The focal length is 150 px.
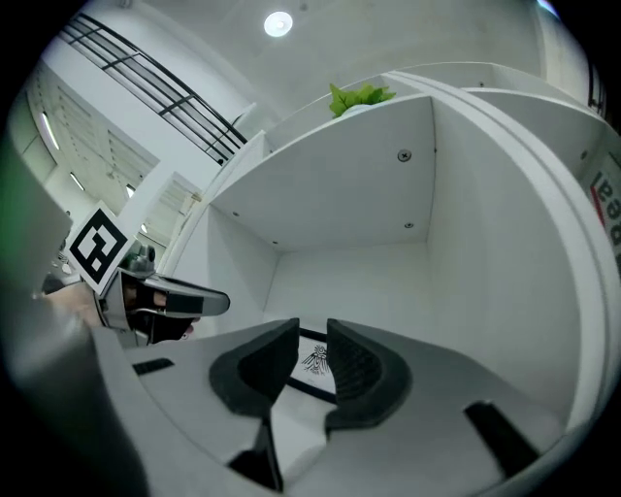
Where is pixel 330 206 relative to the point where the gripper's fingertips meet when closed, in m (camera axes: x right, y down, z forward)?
(0.034, -0.119, 0.117)

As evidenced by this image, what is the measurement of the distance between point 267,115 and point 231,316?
4.05 m

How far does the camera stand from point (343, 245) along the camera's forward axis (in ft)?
1.06

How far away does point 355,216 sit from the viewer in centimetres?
23.3

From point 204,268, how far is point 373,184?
336 millimetres

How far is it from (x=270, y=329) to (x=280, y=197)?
0.20 metres

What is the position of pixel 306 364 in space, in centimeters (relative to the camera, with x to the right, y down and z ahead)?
(-1.4, 22.5, 24.0)

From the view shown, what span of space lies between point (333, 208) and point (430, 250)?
0.19 m

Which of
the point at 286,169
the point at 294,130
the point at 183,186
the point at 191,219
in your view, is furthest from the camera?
the point at 183,186

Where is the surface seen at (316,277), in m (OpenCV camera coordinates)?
(0.009, 0.068, 0.341)

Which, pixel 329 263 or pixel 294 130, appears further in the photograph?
pixel 294 130

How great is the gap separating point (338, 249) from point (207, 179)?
1.98 meters

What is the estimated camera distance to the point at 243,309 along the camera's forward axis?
1.066 feet

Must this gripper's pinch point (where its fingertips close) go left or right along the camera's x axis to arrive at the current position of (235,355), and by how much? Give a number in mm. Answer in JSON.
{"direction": "left", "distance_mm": 27}

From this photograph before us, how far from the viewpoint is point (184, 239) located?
23.0 centimetres

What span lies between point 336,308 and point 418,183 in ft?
0.84

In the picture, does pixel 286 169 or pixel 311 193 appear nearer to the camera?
pixel 286 169

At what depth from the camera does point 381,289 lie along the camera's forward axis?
25.1 centimetres

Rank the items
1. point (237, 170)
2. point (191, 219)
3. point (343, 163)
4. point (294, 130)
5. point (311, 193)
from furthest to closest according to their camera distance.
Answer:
point (294, 130), point (237, 170), point (191, 219), point (311, 193), point (343, 163)

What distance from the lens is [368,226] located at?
0.816 ft

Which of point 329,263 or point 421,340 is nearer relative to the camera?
point 421,340

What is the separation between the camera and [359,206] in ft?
0.69

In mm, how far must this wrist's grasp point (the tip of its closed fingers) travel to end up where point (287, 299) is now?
267

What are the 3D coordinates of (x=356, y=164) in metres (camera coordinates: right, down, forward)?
(0.050, -0.096, 0.151)

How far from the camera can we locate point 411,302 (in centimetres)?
21.3

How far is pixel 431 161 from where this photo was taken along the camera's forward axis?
0.390 feet

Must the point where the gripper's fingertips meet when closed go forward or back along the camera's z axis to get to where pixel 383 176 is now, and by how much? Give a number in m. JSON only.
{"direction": "forward", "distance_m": 0.049}
